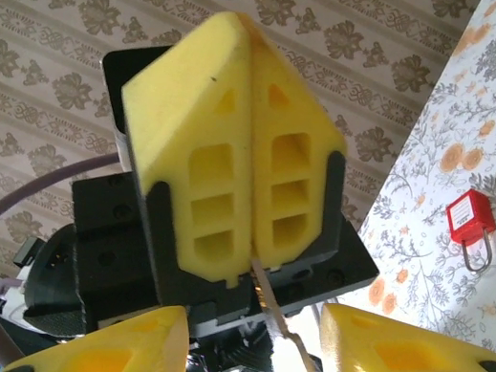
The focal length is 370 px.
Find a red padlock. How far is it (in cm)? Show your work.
Position in the image: (468, 213)
Edge pixels: (463, 194), (483, 270)
Span in the image = √((483 − 463)² + (270 − 194)²) = 79 px
Physical span ≈ 7.9 cm
Depth = focal length × physical span ÷ span in the image = 370 × 7.9 ÷ 79 = 37.0 cm
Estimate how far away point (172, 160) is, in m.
0.079
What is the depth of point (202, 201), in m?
0.088
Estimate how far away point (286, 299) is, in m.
0.118
